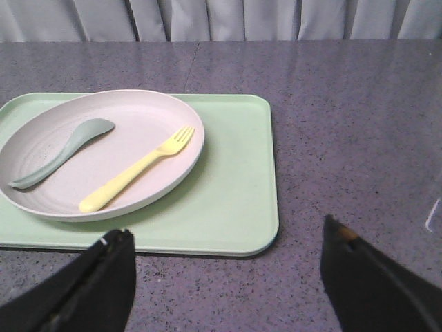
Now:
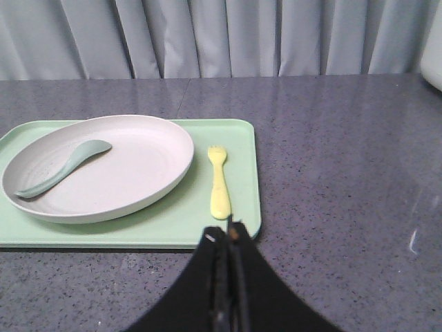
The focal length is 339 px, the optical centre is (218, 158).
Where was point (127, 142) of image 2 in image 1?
[131, 120]
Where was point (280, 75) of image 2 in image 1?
[299, 38]
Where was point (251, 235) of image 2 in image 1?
[268, 240]
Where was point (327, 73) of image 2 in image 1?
[352, 38]
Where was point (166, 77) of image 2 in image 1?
[173, 39]
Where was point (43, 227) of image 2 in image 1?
[42, 221]
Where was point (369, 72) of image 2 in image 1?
[399, 38]
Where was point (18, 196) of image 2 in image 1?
[12, 187]
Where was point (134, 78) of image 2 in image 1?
[138, 40]
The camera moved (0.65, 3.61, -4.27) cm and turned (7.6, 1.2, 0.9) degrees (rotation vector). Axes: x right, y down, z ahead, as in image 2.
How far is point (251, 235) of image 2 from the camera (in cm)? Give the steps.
Match in image 1: (268, 240)
Lens distortion: small
Without the rotation = (268, 240) rotated by (-7.6, -1.2, -0.9) degrees = (264, 288)
Disparity in y = 288 − 235 = 53 px
Pixels from centre = 288 − 158 = 130 px
Depth = (focal length × move down − pixels from centre × move ahead) / disparity = (339 × 3.61 − 130 × (-4.27)) / 53 = (1223.79 − (-555.1)) / 53 = 1778.89 / 53 = 33.6 cm
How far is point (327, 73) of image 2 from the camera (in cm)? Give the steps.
Match in image 1: (352, 38)
Lens distortion: small
Without the rotation = (352, 38) rotated by (-7.6, -1.2, -0.9) degrees = (338, 85)
Disparity in y = 85 − 73 = 12 px
Pixels from centre = 85 − 158 = -73 px
Depth = (focal length × move down − pixels from centre × move ahead) / disparity = (339 × 3.61 − (-73) × (-4.27)) / 12 = (1223.79 − 311.71) / 12 = 912.08 / 12 = 76.0 cm
